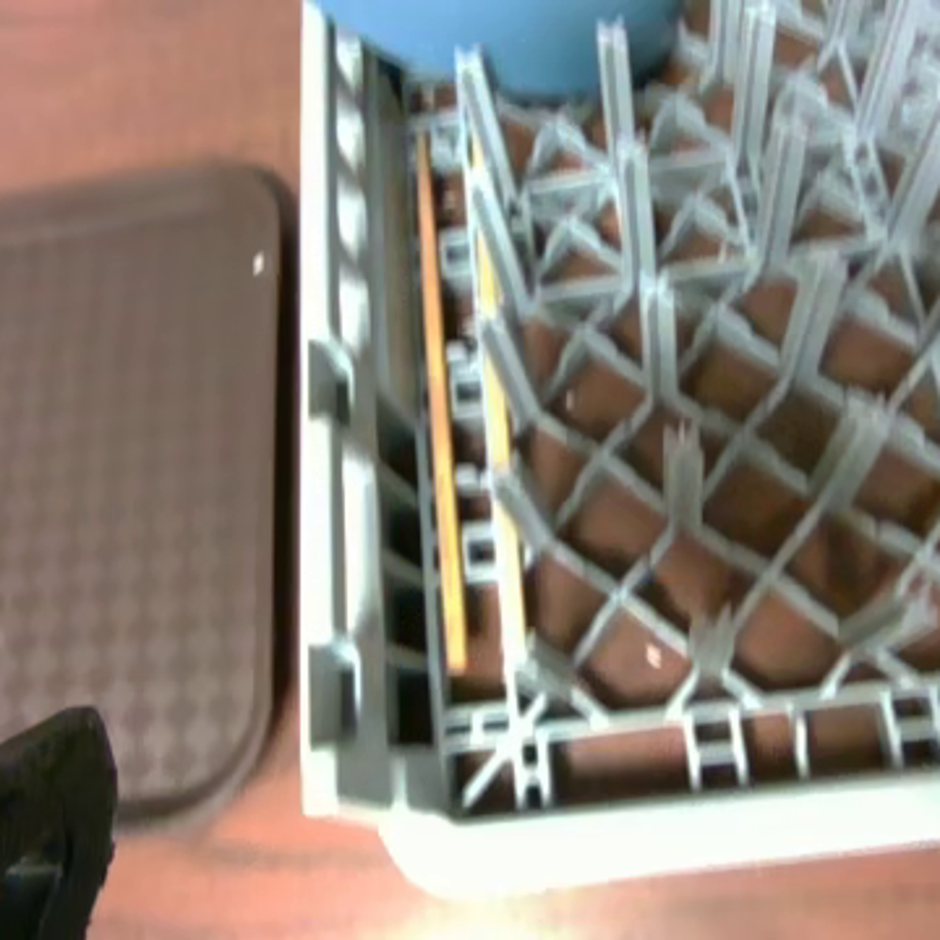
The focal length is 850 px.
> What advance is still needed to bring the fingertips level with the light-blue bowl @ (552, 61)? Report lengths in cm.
28.9 cm
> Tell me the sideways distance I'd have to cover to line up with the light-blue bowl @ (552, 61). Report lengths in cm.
0.5 cm left
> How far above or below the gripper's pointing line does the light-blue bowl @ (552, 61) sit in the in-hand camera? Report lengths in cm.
7.8 cm up
